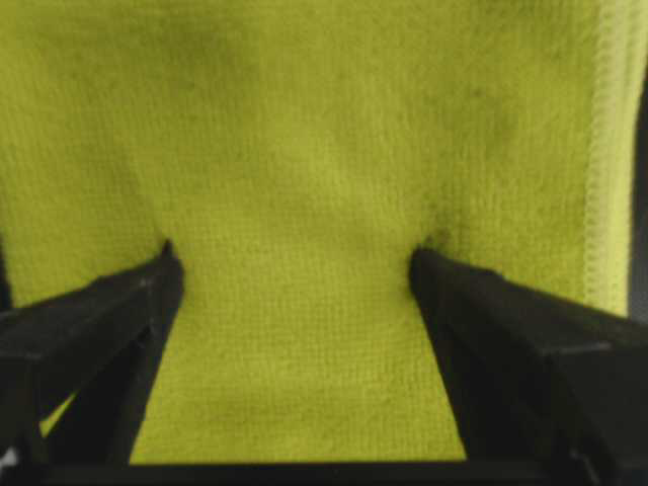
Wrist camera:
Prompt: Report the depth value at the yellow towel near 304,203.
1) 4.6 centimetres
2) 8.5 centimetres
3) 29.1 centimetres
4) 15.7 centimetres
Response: 4

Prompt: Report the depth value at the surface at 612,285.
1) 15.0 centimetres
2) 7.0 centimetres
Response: 1

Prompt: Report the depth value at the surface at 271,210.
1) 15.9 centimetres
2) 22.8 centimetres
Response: 1

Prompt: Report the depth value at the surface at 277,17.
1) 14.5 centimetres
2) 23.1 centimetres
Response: 1

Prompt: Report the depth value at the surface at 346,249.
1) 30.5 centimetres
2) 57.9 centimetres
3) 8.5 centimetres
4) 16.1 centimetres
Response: 4

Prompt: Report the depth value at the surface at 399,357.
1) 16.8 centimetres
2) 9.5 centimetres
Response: 1

